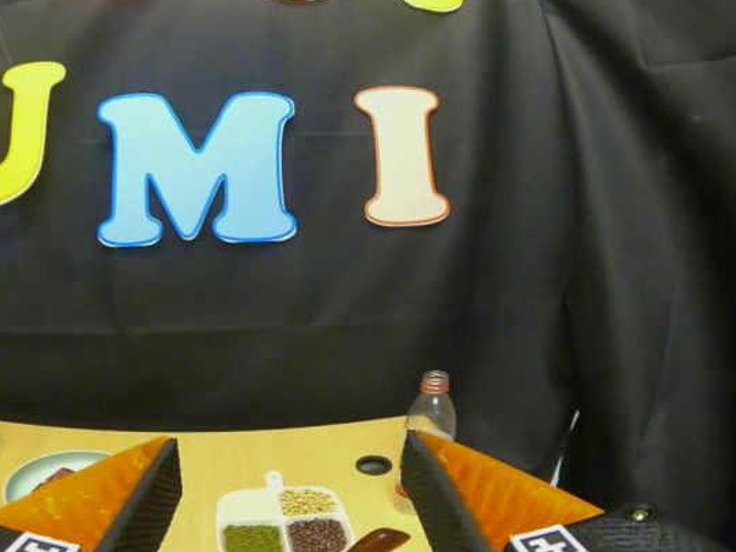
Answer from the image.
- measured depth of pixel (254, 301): 76.1cm.
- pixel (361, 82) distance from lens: 77.5cm.
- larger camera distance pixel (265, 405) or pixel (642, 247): Pixel (265, 405).
